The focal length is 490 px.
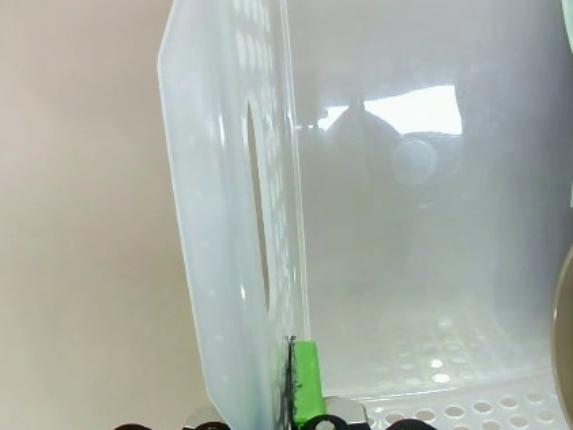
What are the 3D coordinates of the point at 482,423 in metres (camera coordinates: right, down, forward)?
(0.094, 0.098, 0.207)

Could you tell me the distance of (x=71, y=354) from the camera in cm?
24.3

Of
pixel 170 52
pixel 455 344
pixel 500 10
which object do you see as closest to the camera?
pixel 170 52

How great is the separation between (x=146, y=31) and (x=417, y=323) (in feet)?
0.599

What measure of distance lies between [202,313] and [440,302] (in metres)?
0.167

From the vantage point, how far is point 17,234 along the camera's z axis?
8.87 inches

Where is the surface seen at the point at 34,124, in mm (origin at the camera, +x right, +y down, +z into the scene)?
(-116, -42, 205)

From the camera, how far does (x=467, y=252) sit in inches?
8.79

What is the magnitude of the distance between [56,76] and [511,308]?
24.4 centimetres

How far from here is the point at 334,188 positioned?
0.711 ft

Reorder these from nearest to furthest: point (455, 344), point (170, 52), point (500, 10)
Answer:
1. point (170, 52)
2. point (500, 10)
3. point (455, 344)

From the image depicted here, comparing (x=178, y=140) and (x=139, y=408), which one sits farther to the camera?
(x=139, y=408)

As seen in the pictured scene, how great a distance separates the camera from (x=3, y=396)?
0.266 meters

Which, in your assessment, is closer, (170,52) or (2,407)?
(170,52)

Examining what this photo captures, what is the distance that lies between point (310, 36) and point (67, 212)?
0.137 metres

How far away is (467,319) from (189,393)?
14.6 centimetres

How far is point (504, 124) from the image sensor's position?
0.206m

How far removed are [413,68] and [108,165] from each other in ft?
0.455

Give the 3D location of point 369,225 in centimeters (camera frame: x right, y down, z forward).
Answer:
(3.8, 0.5, 22.1)

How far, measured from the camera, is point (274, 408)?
4.45 inches

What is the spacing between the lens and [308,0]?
194 mm

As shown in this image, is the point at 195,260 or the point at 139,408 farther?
the point at 139,408

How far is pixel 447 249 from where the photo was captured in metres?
0.223
